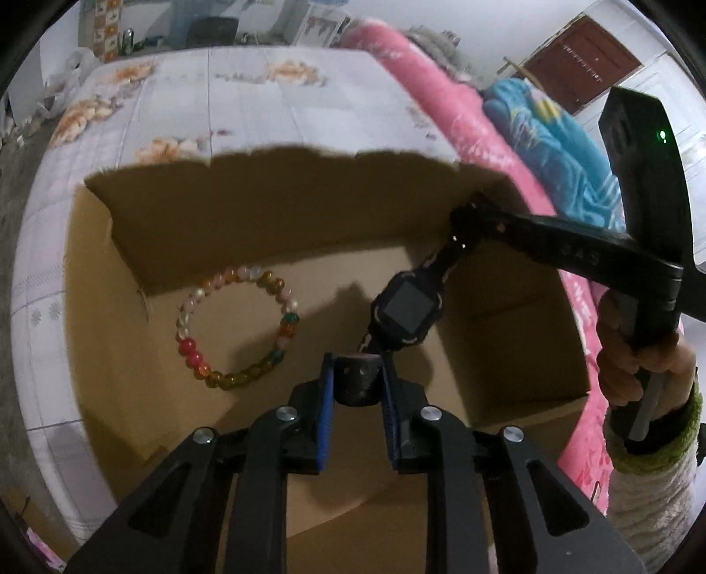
If you stretched a string from the cardboard box at (529,353) straight to the point at (462,164), how long would it be in m? Return JSON.
Answer: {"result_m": 0.182}
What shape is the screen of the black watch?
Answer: Square
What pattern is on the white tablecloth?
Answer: It has orange-brown flowers and faint grid lines.
am i right that the point at (321,522) is further from camera than the cardboard box at (529,353)
Return JSON.
Answer: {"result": false}
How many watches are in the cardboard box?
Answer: There is one watch in the box.
Of the point at (463,211) and the point at (520,160), which is a longer way from the camera? Return JSON.
Answer: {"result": "point at (520,160)"}
